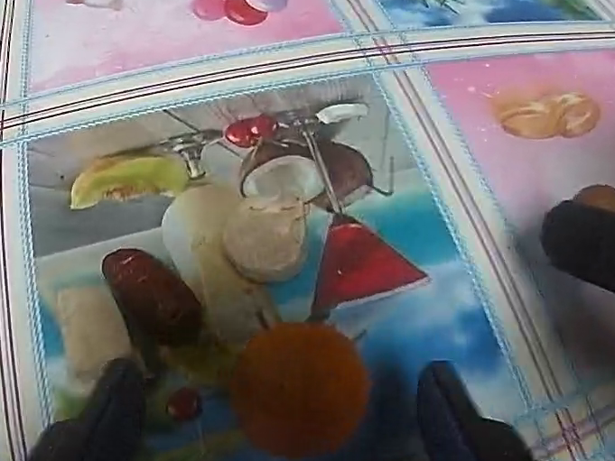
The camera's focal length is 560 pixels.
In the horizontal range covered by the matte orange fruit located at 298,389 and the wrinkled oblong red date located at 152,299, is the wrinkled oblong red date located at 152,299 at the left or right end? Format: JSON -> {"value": "left"}
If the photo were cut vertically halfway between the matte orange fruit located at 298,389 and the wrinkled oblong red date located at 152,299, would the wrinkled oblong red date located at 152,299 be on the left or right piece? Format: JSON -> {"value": "left"}
